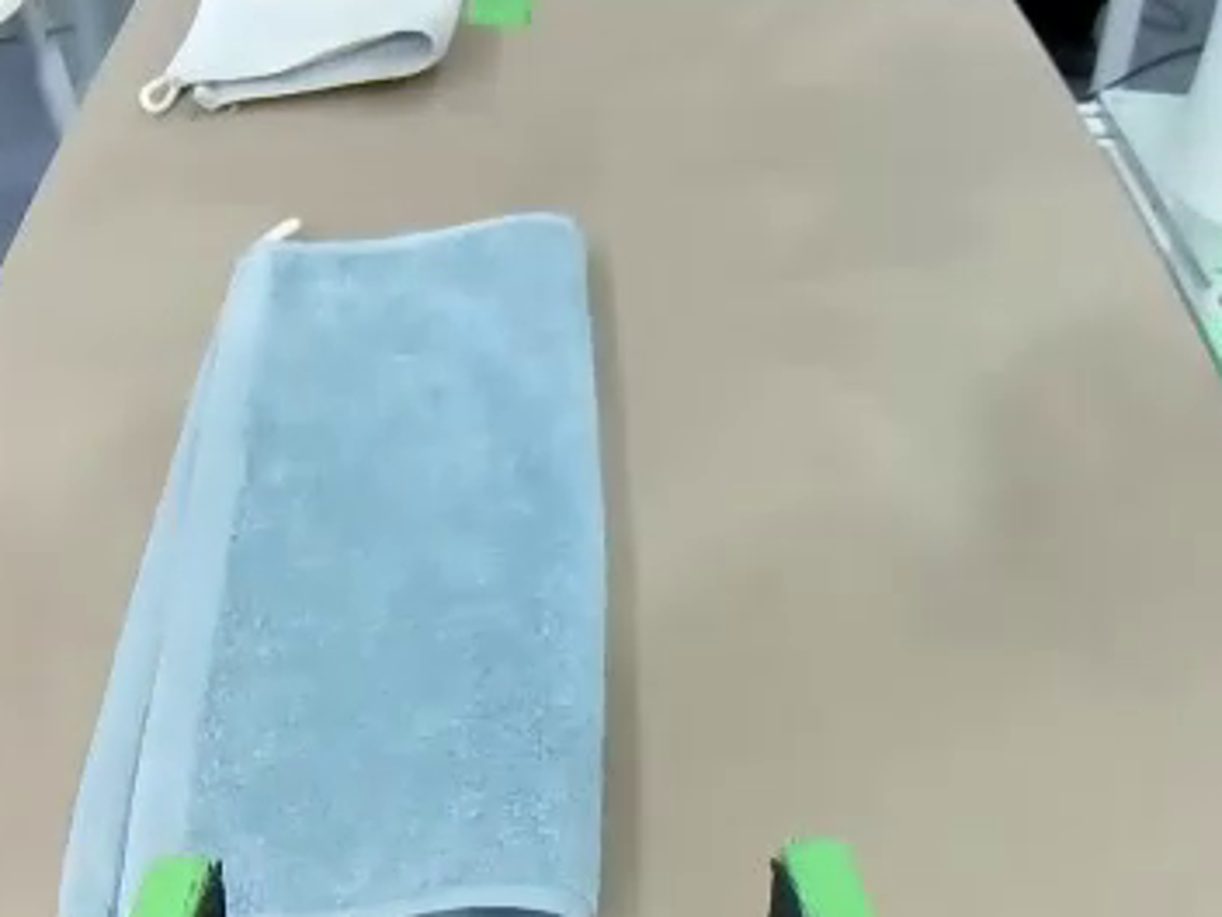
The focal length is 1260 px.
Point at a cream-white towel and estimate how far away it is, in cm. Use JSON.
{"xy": [314, 22], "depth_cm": 71.8}
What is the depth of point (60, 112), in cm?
122.7
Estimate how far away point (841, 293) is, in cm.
55.0
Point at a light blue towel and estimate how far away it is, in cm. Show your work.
Location: (387, 557)
Edge pixels: (137, 578), (605, 578)
Size in pixels = 605 − 137 = 468 px
Real size ≈ 18.2 cm
Distance = focal length × real size ÷ size in pixels = 1260 × 18.2 ÷ 468 = 49.0 cm
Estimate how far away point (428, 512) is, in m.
0.487
